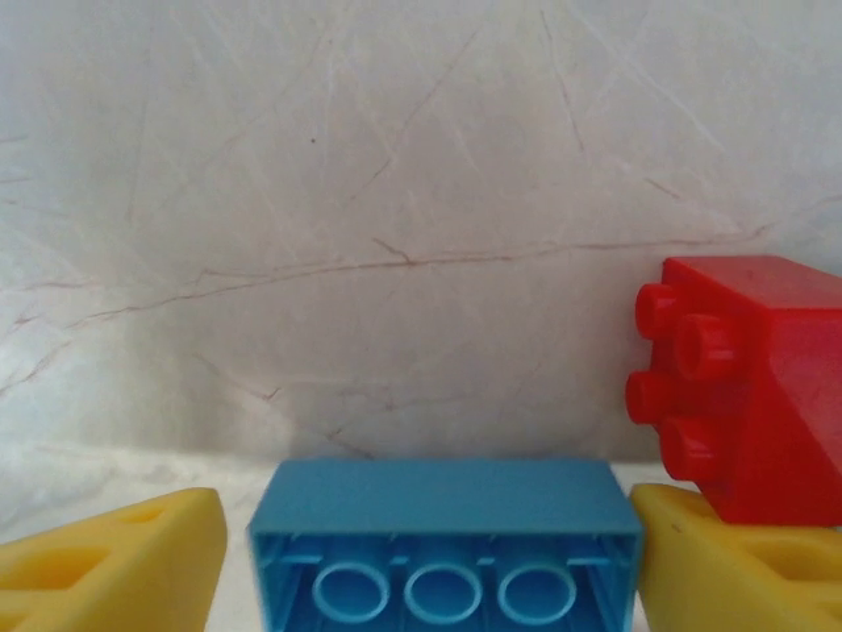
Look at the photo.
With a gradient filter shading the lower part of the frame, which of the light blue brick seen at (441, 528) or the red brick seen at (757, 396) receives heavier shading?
the light blue brick

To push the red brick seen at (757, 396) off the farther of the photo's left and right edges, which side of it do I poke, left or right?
right

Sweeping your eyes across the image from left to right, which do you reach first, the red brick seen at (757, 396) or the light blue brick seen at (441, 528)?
the light blue brick

